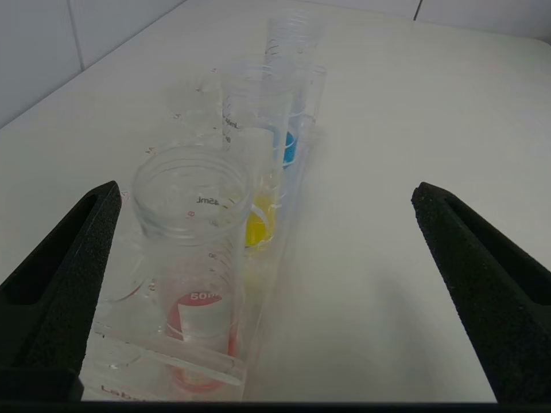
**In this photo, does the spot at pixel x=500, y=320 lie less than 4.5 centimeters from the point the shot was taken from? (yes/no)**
no

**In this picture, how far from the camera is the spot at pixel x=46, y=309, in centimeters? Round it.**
7

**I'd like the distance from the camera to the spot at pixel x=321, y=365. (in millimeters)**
195

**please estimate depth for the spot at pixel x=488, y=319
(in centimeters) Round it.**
9

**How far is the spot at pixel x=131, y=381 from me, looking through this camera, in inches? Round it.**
6

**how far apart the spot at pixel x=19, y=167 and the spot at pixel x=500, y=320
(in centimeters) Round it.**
31

